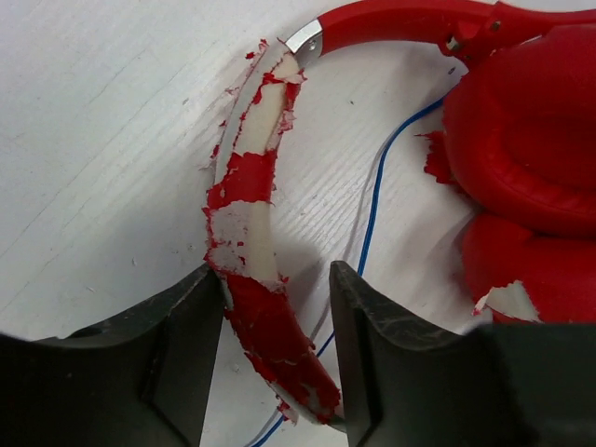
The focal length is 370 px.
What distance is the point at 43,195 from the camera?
0.429ft

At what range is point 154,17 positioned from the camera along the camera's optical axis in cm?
13.2

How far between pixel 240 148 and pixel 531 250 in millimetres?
116

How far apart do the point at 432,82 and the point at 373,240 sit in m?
0.075

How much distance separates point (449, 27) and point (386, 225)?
8.1 cm

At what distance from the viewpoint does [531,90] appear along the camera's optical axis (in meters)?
0.116

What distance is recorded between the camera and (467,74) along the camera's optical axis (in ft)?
0.440

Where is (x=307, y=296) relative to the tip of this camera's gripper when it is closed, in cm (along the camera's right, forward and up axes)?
(1.3, 1.2, -1.4)

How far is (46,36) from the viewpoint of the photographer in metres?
0.125

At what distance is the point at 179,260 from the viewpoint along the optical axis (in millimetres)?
146

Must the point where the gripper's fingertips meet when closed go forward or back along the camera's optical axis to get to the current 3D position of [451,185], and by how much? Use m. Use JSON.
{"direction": "forward", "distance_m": 0.022}

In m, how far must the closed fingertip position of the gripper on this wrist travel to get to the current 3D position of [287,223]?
0.019

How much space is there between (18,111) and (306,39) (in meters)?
0.103

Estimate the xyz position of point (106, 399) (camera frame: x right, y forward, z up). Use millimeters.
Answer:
(-29, 57, -27)

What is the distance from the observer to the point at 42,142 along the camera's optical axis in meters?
0.129

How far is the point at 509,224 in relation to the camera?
15.0 cm

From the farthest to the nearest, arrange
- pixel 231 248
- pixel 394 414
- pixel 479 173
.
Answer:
pixel 479 173, pixel 231 248, pixel 394 414

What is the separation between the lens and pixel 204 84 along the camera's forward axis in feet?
0.457

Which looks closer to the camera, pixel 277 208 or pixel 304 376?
pixel 304 376

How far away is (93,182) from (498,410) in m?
0.140

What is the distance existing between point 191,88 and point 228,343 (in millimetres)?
104

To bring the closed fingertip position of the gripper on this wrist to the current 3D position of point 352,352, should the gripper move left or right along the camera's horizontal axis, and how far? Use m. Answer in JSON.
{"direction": "right", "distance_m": 0.021}

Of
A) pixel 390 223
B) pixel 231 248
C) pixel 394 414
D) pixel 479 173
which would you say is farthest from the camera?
pixel 390 223

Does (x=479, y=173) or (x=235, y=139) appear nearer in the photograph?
(x=235, y=139)

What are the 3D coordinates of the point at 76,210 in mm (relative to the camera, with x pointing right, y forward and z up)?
(-79, 134, 6)

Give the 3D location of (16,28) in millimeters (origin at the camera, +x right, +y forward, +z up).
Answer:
(-93, 122, 67)

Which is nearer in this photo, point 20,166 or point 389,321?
point 389,321
